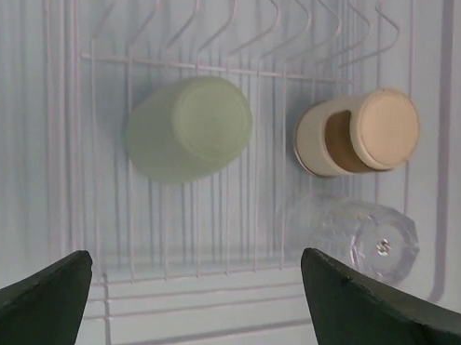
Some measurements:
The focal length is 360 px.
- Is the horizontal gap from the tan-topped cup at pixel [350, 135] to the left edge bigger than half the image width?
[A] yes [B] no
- [A] yes
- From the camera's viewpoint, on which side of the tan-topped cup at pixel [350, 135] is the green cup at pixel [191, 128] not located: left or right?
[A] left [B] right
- [B] right
